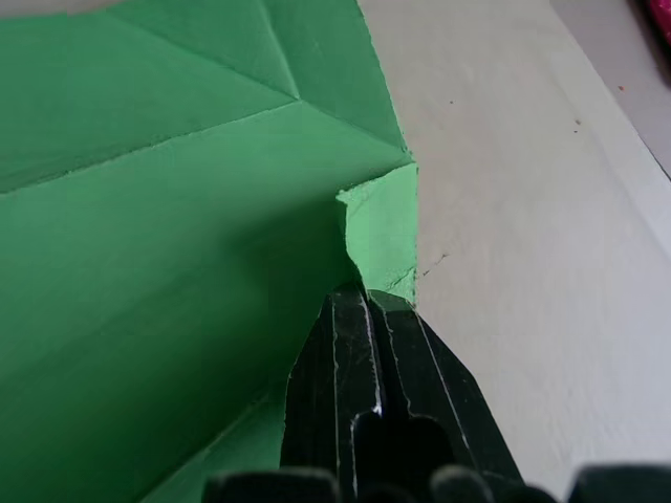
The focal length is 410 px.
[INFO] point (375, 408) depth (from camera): 0.059 m
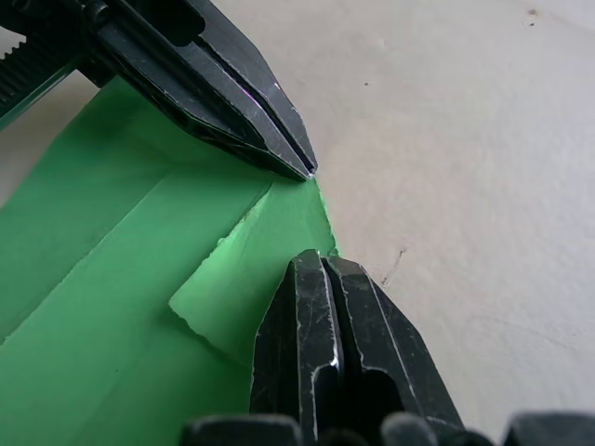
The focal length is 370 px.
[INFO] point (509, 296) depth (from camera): 0.098 m
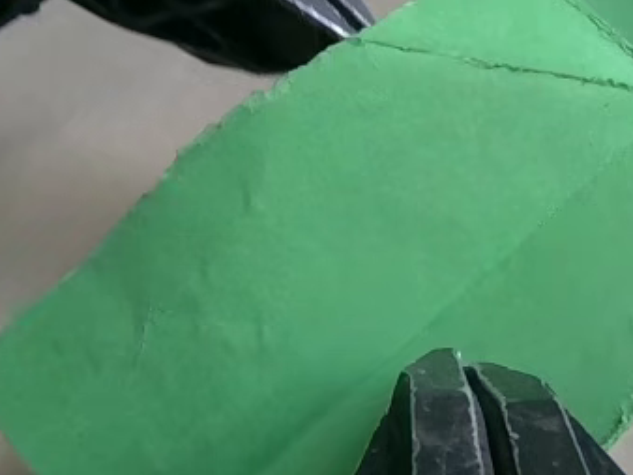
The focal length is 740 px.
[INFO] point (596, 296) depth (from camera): 0.106 m
